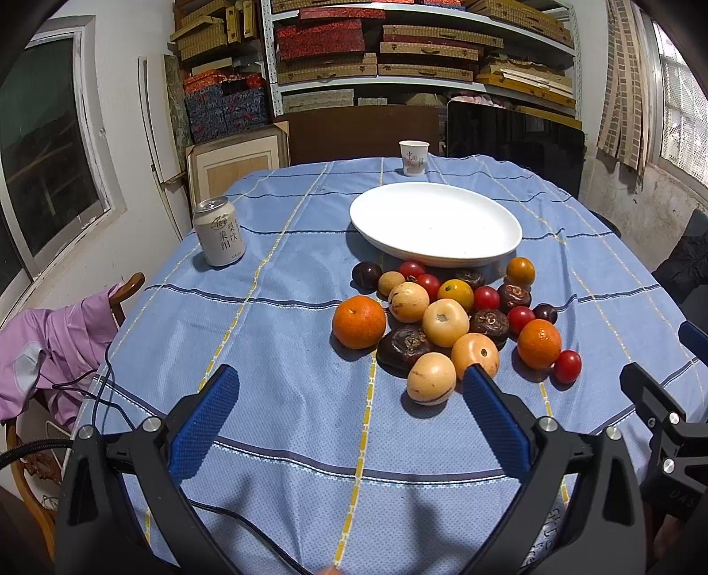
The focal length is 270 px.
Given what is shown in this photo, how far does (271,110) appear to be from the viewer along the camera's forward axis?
1260 mm

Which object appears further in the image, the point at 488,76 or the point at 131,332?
the point at 488,76

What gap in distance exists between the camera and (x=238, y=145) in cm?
127.4

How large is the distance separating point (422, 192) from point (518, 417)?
1.516ft

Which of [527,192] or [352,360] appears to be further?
[527,192]

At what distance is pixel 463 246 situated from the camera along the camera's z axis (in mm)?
350

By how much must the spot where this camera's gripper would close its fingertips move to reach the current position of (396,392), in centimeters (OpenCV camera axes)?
(3.8, 4.6, 7.6)

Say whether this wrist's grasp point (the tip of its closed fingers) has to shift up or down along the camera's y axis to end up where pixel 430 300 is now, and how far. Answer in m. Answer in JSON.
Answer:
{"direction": "up", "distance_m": 0.026}

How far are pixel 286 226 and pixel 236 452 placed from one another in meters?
0.360

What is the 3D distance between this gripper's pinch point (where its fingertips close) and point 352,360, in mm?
106

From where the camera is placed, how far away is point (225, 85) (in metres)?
1.189

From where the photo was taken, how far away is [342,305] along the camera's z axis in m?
0.239

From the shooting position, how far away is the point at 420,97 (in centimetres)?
121.4

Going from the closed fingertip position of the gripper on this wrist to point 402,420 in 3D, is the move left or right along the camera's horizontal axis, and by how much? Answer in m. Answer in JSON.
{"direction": "right", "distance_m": 0.039}

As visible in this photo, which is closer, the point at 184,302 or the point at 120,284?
the point at 184,302

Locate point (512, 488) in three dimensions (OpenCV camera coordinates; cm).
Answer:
(11.2, 13.6, 12.7)

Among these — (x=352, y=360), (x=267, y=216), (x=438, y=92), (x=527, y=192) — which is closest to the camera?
(x=352, y=360)

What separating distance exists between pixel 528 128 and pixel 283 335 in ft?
5.490

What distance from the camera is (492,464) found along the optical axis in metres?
0.146

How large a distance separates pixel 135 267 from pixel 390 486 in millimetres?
1485

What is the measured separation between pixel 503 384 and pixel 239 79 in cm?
200.3

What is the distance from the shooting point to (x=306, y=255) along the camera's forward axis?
0.368 meters

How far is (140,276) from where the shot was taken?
0.538m

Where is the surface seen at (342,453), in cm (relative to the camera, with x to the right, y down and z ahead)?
(-0.5, 11.4, 16.7)

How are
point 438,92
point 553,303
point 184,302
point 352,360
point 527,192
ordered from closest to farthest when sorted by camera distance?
point 352,360
point 553,303
point 184,302
point 527,192
point 438,92

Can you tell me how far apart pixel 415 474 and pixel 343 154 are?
1.485m

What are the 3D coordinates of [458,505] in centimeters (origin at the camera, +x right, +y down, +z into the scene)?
(7.1, 14.0, 12.7)
